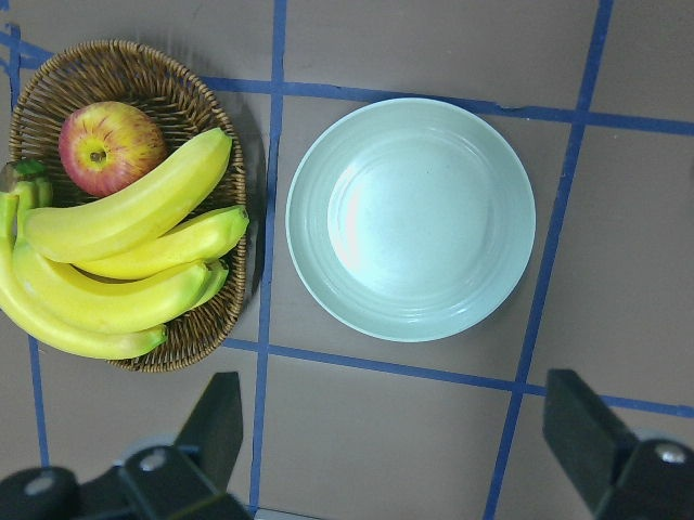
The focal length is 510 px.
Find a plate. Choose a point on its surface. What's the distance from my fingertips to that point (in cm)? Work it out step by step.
Where the fingertips would meet: at (392, 381), depth ≈ 15.9 cm
Plate: at (410, 216), depth ≈ 41.7 cm
Ahead = object depth - fingertip depth = 41.7 - 15.9 = 25.8 cm
Right of the fingertips ≈ 3.3 cm
Down from the fingertips ≈ -7.3 cm
Total distance = √(ahead² + right² + down²) = √(25.8² + 3.3² + (-7.3)²) = 27.0 cm
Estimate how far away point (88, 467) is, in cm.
55.0
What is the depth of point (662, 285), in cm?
41.3
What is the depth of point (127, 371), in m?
0.51
